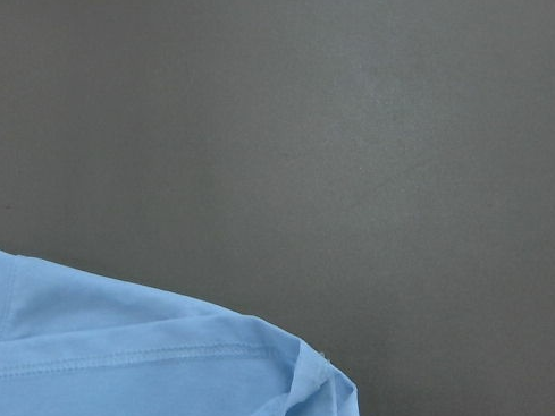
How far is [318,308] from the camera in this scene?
253mm

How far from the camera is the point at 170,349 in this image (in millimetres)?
248

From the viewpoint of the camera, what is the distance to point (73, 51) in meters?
0.315

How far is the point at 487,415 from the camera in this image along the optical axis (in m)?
0.233

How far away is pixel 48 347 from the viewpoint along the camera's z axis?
252 mm

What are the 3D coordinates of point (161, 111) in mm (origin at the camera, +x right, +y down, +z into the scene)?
(-66, -55, 297)

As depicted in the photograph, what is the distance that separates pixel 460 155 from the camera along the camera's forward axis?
27.8cm

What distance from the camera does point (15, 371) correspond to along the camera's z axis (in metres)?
0.249

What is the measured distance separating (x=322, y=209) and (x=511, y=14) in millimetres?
167

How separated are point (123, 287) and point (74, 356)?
0.039 m

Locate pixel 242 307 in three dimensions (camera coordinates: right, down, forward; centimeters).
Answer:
(-1.7, 4.8, 25.5)

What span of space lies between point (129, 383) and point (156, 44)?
7.60 inches

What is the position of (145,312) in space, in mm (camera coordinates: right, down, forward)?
(-64, 51, 256)

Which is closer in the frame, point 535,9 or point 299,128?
point 299,128

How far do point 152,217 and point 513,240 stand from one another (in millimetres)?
182

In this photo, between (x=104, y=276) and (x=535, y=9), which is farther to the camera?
(x=535, y=9)

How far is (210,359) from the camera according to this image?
246 mm

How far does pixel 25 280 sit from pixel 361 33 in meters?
0.230

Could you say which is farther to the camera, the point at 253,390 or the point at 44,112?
the point at 44,112

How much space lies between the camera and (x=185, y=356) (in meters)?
0.246

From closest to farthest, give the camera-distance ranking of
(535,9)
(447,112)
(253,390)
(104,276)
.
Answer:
(253,390) → (104,276) → (447,112) → (535,9)

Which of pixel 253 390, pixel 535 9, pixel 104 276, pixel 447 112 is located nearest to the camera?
pixel 253 390

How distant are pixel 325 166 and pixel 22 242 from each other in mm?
164
